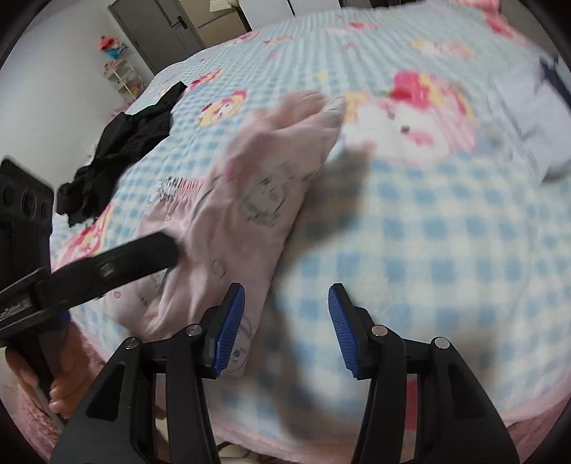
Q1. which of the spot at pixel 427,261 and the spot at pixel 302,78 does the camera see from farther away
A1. spot at pixel 302,78

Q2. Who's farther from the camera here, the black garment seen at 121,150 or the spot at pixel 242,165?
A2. black garment seen at 121,150

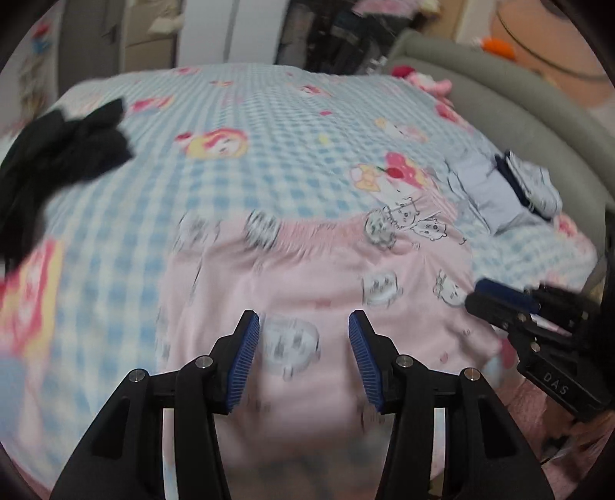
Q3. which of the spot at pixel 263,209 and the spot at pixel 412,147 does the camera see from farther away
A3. spot at pixel 412,147

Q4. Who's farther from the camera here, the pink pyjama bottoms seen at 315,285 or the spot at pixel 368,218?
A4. spot at pixel 368,218

